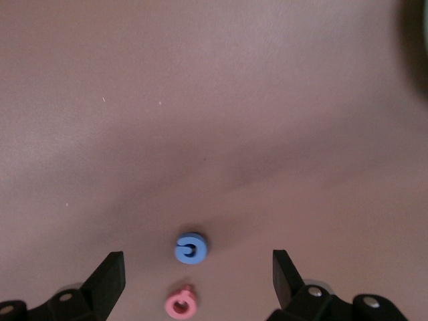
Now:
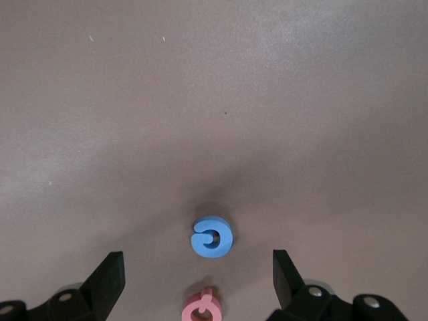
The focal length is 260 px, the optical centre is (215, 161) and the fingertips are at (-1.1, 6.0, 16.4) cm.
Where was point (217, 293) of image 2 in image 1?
[194, 290]
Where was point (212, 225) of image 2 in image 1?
[191, 241]
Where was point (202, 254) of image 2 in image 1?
[182, 261]
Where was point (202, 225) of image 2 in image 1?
[183, 241]
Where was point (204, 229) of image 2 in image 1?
[185, 243]
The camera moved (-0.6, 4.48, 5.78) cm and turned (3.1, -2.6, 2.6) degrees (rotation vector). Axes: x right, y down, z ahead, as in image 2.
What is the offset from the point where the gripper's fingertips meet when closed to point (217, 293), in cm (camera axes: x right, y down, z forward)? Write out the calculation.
Match in image 1: (194, 290)
Lens distortion: small
With the camera's turn undone = (194, 290) rotated by (-3.1, 2.6, -2.6) degrees = (212, 308)
Disparity in y = 308 - 293 = 15 px
Pixels from centre = 308 - 161 = 147 px
Depth = (focal length * move down - pixels from centre * move ahead) / disparity = (260 * 4.48 - 147 * 5.78) / 15 = (1164.8 - 849.66) / 15 = 315.14 / 15 = 21.0 cm
Right of the camera = (x - centre x) * depth / focal length = (217 - 215) * 21.0 / 260 = 0.2 cm
Down from the camera = (y - centre y) * depth / focal length = (293 - 161) * 21.0 / 260 = 10.7 cm
Offset = (right, down, depth) - fingertips = (0.2, 10.7, 21.0) - (-1.1, 6.0, 16.4) = (1.3, 4.7, 4.6) cm
Between the fingers? no
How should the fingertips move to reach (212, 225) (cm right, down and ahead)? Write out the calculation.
Match in image 1: (191, 241)
Lens distortion: small
With the camera's turn undone = (191, 241) rotated by (-3.1, 2.6, -2.6) degrees = (207, 257)
Disparity in y = 257 - 225 = 32 px
Pixels from centre = 257 - 161 = 96 px
Depth = (focal length * move down - pixels from centre * move ahead) / disparity = (260 * 4.48 - 96 * 5.78) / 32 = (1164.8 - 554.88) / 32 = 609.92 / 32 = 19.1 cm
Right of the camera = (x - centre x) * depth / focal length = (212 - 215) * 19.1 / 260 = -0.2 cm
Down from the camera = (y - centre y) * depth / focal length = (225 - 161) * 19.1 / 260 = 4.7 cm
Offset = (right, down, depth) - fingertips = (-0.2, 4.7, 19.1) - (-1.1, 6.0, 16.4) = (0.9, -1.3, 2.7) cm
Between the fingers? no
